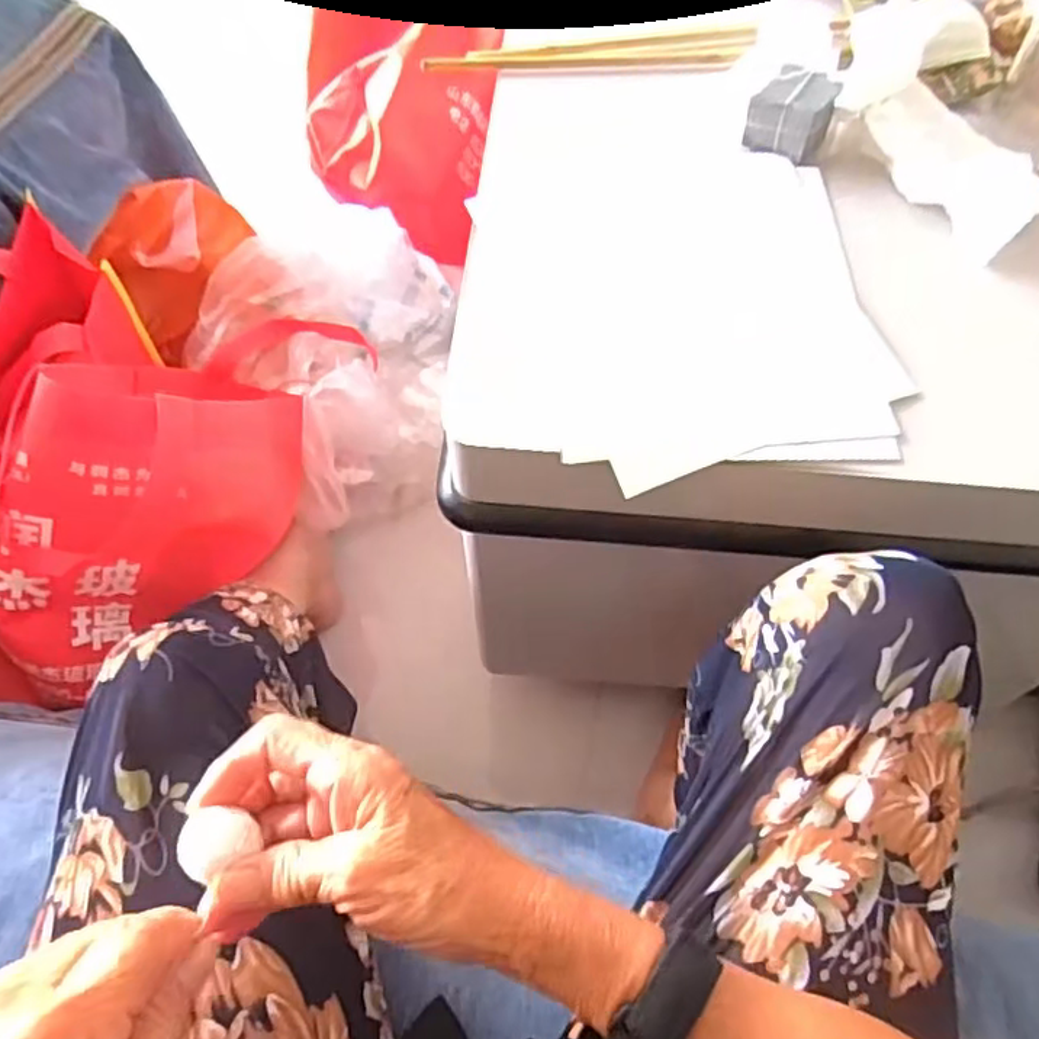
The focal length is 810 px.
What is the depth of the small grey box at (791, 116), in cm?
56.0
